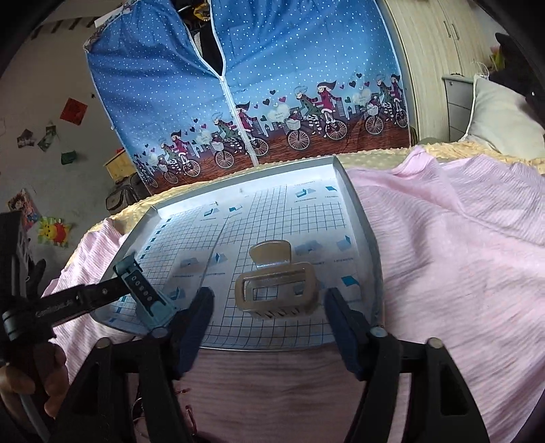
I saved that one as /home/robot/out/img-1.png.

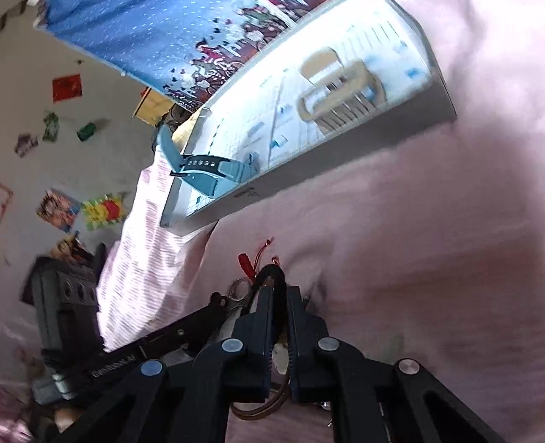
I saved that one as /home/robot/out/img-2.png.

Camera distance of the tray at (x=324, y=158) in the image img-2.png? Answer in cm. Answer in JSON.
{"answer_cm": 16.5}
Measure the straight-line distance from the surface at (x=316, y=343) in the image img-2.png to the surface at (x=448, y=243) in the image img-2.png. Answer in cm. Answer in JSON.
{"answer_cm": 7.2}
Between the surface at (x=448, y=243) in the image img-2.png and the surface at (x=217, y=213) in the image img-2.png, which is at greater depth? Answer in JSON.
{"answer": "surface at (x=217, y=213) in the image img-2.png"}
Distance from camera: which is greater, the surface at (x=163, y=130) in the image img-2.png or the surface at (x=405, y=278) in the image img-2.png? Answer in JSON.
{"answer": "surface at (x=163, y=130) in the image img-2.png"}
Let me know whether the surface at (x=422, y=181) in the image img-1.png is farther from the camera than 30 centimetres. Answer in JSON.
{"answer": false}
